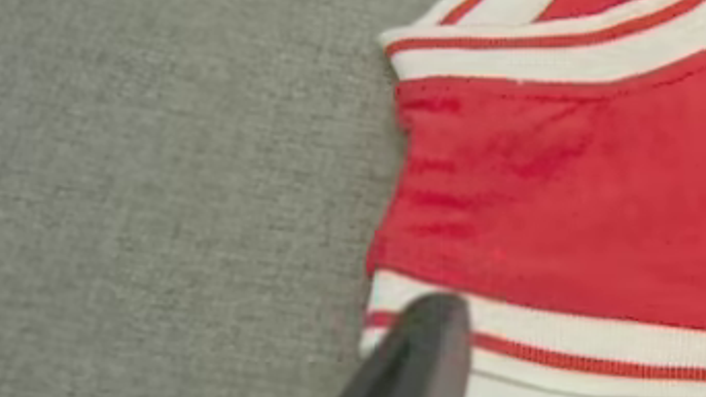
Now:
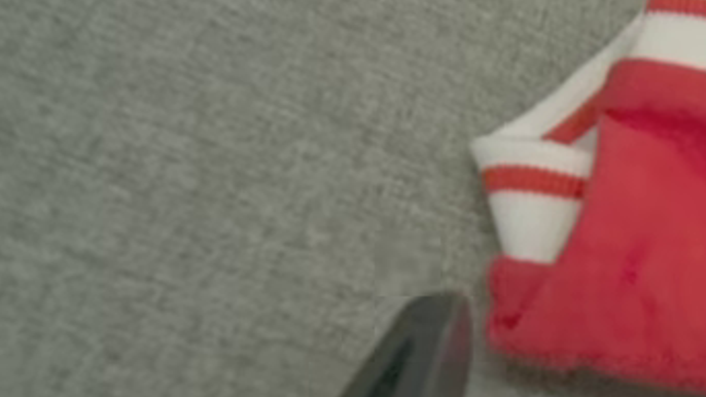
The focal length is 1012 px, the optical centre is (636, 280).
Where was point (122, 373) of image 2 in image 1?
[205, 160]
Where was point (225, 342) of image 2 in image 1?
[256, 144]
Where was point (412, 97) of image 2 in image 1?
[340, 29]
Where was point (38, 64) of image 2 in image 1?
[136, 36]
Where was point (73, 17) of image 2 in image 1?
[149, 13]
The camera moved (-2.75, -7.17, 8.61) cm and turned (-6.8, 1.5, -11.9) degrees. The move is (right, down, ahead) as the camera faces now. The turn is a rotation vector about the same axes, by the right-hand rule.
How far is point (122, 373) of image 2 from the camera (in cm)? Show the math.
Same point in image 1: (205, 160)
Lens distortion: small
Corrected for the turn = (205, 160) rotated by (6.8, -1.5, 11.9) degrees = (210, -59)
Disparity in y = -59 − 373 = -432 px
Pixels from centre = -59 − 280 = -339 px
Depth = (focal length × move down − pixels from centre × move ahead) ÷ disparity = (1012 × (-7.17) − (-339) × 8.61) ÷ (-432) = (-7256.04 − (-2918.79)) ÷ (-432) = -4337.25 ÷ (-432) = 10.0 cm
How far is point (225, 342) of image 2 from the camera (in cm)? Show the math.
Same point in image 1: (256, 144)
Lens distortion: small
Corrected for the turn = (256, 144) rotated by (6.8, -1.5, 11.9) degrees = (265, -64)
Disparity in y = -64 − 342 = -406 px
Pixels from centre = -64 − 280 = -344 px
Depth = (focal length × move down − pixels from centre × move ahead) ÷ disparity = (1012 × (-7.17) − (-344) × 8.61) ÷ (-406) = (-7256.04 − (-2961.84)) ÷ (-406) = -4294.2 ÷ (-406) = 10.6 cm
